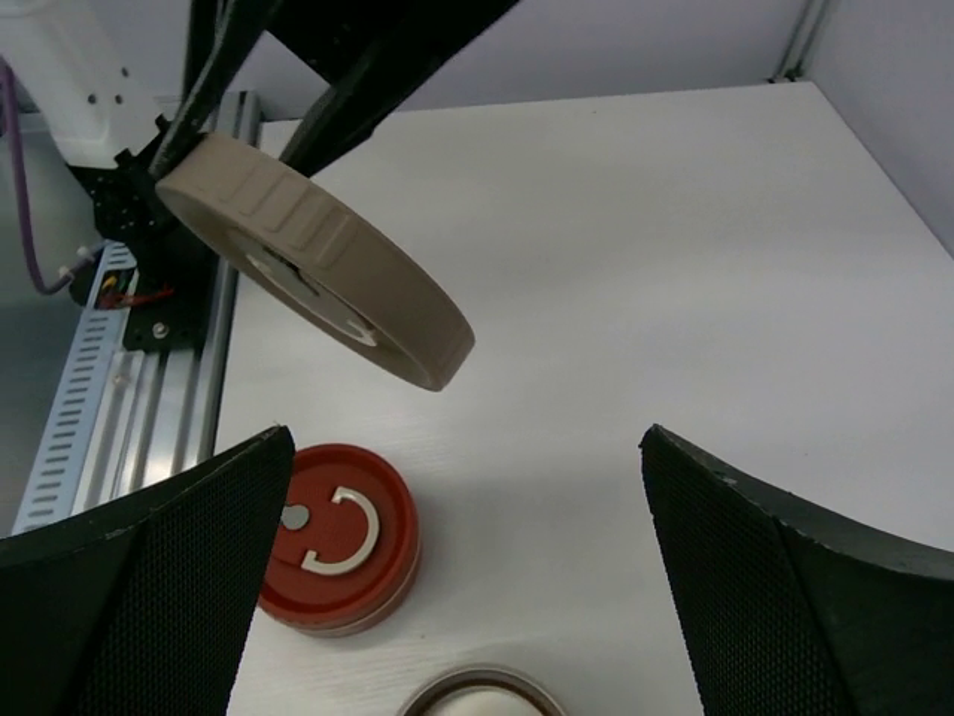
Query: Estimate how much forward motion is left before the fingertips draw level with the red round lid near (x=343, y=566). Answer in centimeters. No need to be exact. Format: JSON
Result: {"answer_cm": 5}
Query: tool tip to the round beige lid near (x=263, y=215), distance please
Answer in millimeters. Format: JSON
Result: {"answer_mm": 77}
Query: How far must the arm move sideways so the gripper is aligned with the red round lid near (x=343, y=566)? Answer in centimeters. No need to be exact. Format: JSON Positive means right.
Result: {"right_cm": -8}
